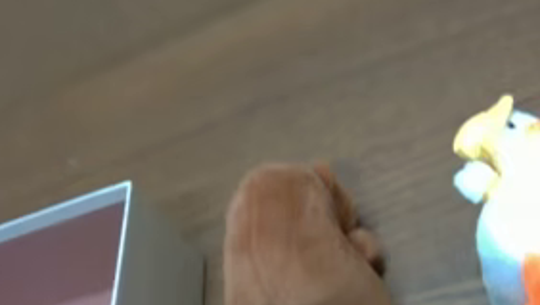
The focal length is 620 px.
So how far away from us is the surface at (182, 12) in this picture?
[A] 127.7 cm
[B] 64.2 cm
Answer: [B] 64.2 cm
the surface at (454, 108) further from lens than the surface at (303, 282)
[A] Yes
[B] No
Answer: [A] Yes
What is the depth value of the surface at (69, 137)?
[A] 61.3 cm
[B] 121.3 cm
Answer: [A] 61.3 cm
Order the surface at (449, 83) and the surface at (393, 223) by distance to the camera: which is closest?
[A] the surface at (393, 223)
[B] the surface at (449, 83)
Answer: [A] the surface at (393, 223)
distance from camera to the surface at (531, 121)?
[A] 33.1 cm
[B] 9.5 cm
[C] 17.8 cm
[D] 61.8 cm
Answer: [A] 33.1 cm
